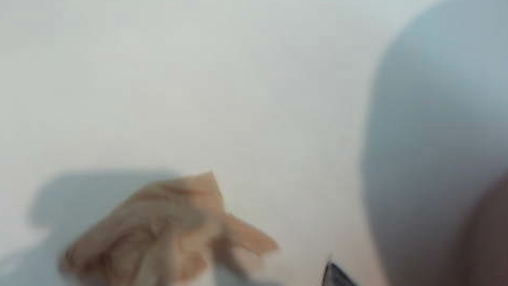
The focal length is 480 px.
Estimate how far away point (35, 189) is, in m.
0.278
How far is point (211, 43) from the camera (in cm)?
34.3
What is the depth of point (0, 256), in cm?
25.7
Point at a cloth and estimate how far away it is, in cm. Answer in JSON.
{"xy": [174, 227], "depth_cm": 22.3}
